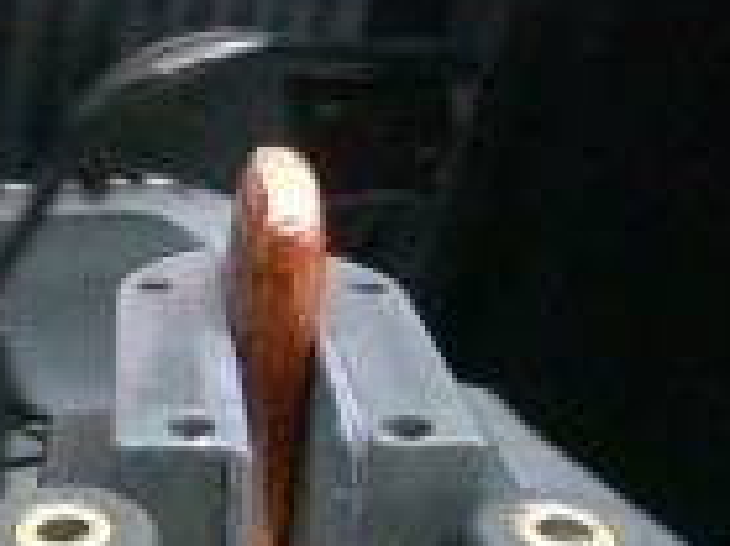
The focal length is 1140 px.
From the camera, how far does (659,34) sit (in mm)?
1538

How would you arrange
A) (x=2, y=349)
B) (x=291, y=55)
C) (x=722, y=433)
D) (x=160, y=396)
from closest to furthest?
(x=160, y=396) → (x=291, y=55) → (x=2, y=349) → (x=722, y=433)

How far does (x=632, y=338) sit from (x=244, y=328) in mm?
1573

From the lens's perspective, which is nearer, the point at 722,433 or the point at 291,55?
the point at 291,55

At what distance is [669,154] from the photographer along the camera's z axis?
154.9cm

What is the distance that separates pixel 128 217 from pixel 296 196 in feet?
4.114

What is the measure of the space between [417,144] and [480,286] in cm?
78.5

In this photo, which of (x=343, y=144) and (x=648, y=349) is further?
(x=648, y=349)

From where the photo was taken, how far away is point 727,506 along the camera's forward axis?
5.060 ft

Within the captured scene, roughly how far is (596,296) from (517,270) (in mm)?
133

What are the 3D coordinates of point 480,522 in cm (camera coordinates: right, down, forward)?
(0.7, 1.6, 7.5)

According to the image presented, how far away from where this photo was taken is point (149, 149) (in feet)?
2.837

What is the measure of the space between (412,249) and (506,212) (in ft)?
0.696

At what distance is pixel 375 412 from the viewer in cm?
8.1

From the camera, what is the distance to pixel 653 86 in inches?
61.08

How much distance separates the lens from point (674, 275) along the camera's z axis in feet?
5.137

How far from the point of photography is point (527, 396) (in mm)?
1757

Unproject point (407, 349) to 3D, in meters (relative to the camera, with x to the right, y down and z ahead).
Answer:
(0.003, 0.006, 0.091)

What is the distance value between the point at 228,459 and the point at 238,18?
2.477 metres

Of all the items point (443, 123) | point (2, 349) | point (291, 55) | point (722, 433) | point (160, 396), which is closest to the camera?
point (160, 396)

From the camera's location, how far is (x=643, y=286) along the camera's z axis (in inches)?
62.99

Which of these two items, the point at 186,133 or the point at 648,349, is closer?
the point at 186,133

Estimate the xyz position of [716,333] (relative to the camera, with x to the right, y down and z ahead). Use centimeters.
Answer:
(42.7, 7.7, 153.1)
